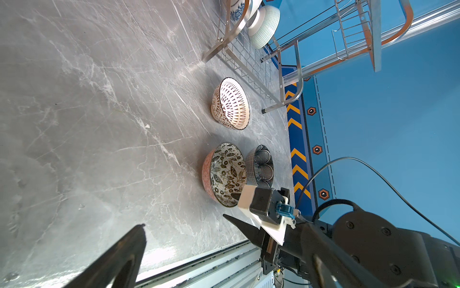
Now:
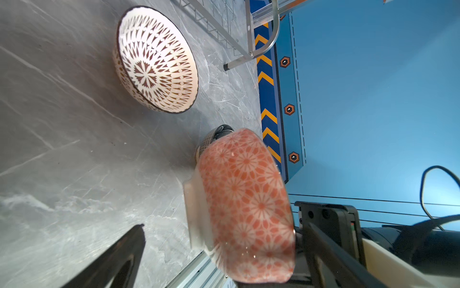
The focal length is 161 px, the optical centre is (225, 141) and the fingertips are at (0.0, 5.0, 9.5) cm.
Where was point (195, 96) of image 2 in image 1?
[247, 123]
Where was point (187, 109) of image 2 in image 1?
[243, 128]
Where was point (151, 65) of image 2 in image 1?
[224, 105]
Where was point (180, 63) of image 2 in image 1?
[239, 105]
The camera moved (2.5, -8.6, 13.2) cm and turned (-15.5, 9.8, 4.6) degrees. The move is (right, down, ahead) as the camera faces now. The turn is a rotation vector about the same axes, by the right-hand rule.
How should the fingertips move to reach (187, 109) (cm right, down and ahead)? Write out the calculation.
In image 1: (243, 128)
Lens distortion: small
Without the rotation = (243, 128) rotated by (15.5, -9.8, -4.6) degrees = (212, 82)
Shift in y = 82 - 109 = -27 px
Pixels from centre = 82 - 141 = -59 px
Depth = (focal length · move down - pixels from centre · move ahead) / shift = (161 · (-8.6) - (-59) · 13.2) / (-27) = (-1384.6 - (-778.8)) / (-27) = -605.8 / (-27) = 22.4 cm
Right of the camera ≈ -5.2 cm
Down from the camera ≈ -4.2 cm
From the fingertips = (right, down, depth) - fingertips = (-5.2, -4.2, 22.4) - (0.0, 5.0, 9.5) = (-5.2, -9.2, 12.9) cm
Would closing now pinch that exact spot? no
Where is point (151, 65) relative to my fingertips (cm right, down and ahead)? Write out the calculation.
In image 1: (224, 105)
Lens distortion: small
Without the rotation = (224, 105) rotated by (15.5, -9.8, -4.6) degrees = (189, 55)
Shift in x = 189 - 151 = 38 px
Pixels from centre = 189 - 225 = -36 px
Depth = (focal length · move right - pixels from centre · move ahead) / shift = (161 · 2.5 - (-36) · 13.2) / 38 = (402.5 - (-475.2)) / 38 = 877.7 / 38 = 23.1 cm
Right of the camera ≈ -10.5 cm
Down from the camera ≈ -10.2 cm
From the fingertips = (right, down, depth) - fingertips = (-10.5, -10.2, 23.1) - (0.0, 5.0, 9.5) = (-10.5, -15.2, 13.6) cm
Would closing now pinch that exact spot? no
